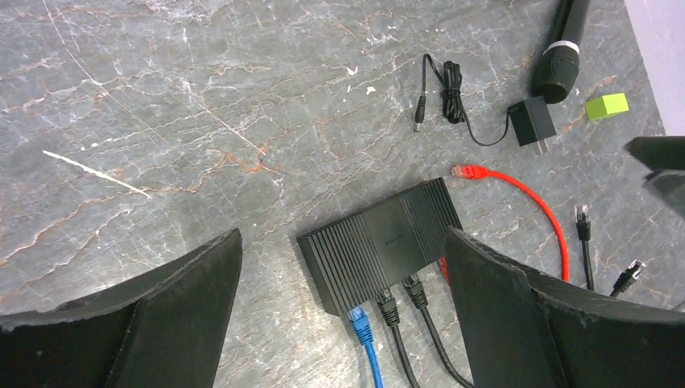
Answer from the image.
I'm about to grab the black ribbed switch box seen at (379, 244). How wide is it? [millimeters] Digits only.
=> 66
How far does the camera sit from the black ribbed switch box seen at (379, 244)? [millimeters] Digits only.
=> 284
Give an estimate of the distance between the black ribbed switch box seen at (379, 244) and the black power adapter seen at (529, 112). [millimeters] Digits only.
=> 238
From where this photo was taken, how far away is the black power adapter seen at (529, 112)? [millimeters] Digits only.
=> 382
